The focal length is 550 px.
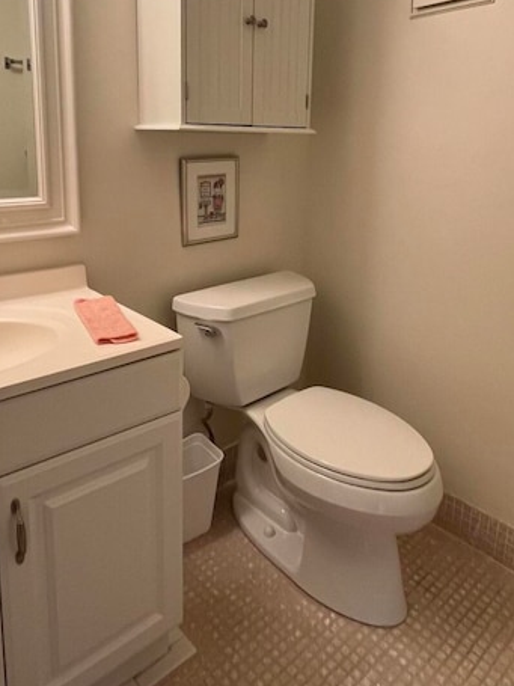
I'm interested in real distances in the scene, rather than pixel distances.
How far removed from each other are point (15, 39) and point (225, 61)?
537mm

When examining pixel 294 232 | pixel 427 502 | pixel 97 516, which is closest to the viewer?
pixel 97 516

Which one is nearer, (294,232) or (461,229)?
(461,229)

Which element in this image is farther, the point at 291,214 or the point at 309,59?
the point at 291,214

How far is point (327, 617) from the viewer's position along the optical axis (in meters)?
1.63

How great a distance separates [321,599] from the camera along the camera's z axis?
5.43ft

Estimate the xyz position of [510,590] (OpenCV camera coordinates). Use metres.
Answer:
(0.72, 0.67, 1.73)

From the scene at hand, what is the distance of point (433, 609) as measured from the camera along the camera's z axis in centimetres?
166

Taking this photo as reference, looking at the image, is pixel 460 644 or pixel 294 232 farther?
pixel 294 232

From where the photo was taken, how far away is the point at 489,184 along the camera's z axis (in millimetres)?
1504

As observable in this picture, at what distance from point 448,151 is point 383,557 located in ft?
3.74

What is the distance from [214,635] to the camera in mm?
1563

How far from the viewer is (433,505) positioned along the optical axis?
145 cm

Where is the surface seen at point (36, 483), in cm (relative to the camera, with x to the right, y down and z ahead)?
(-40, 24, 107)

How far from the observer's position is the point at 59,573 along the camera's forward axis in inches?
45.7

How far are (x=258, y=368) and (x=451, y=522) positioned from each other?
31.8 inches

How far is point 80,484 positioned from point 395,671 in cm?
91

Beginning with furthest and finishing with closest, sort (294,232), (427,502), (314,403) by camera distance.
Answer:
(294,232), (314,403), (427,502)

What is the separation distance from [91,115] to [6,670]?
1217 mm

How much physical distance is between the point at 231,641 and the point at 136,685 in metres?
0.25

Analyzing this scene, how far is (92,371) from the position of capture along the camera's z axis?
41.8 inches

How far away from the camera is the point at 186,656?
1499 millimetres

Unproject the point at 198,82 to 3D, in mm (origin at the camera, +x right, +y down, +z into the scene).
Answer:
(-158, -702, 1354)
